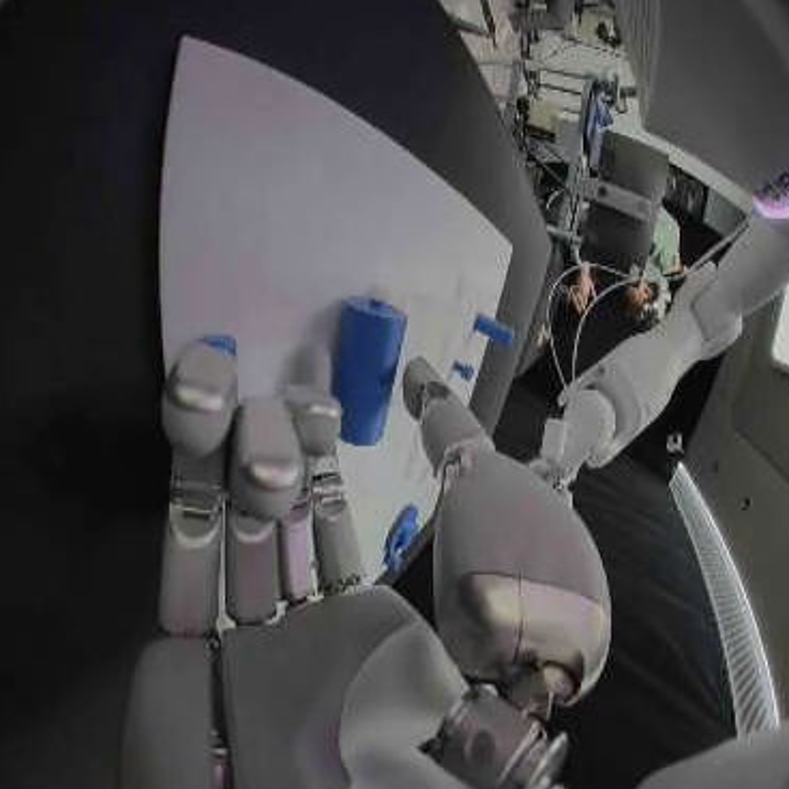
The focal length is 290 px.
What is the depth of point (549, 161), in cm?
173.5
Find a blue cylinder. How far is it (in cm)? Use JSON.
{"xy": [369, 344], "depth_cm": 13.1}
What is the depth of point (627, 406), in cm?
30.9
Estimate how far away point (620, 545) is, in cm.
123.3
